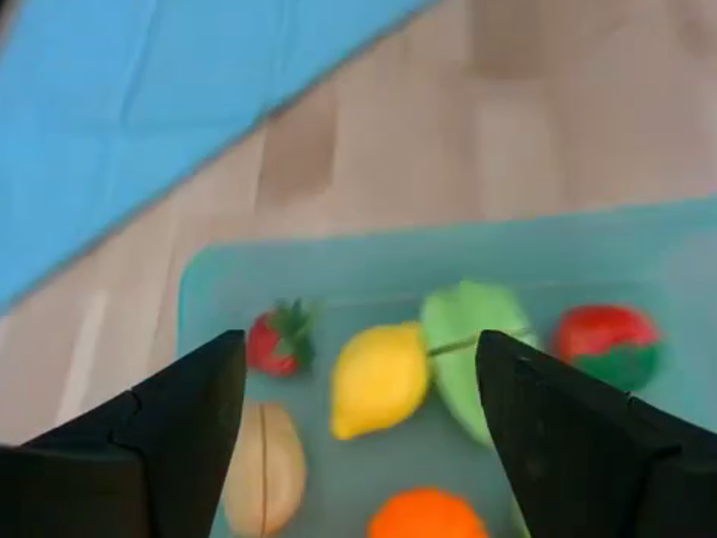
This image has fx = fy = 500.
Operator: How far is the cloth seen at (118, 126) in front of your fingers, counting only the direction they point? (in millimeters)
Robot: 261mm.
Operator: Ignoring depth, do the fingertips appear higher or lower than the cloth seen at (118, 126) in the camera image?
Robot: The fingertips are lower in the camera image.
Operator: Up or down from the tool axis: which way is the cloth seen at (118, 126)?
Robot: In the end effector's frame, pointing straight at the cloth seen at (118, 126) requires the gripper to move up.
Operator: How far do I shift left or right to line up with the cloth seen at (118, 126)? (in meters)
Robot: 0.152m to the left to line up with the cloth seen at (118, 126).
